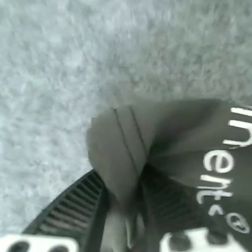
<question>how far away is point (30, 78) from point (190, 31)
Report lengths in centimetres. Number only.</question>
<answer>7.5</answer>
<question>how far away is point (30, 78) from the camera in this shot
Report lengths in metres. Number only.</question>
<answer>0.110</answer>
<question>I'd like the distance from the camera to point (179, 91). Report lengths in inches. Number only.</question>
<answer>4.4</answer>
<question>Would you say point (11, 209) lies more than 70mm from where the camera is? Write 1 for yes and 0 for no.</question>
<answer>1</answer>
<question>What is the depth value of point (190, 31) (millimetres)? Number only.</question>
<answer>102</answer>
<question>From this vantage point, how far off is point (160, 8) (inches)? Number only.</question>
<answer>3.9</answer>
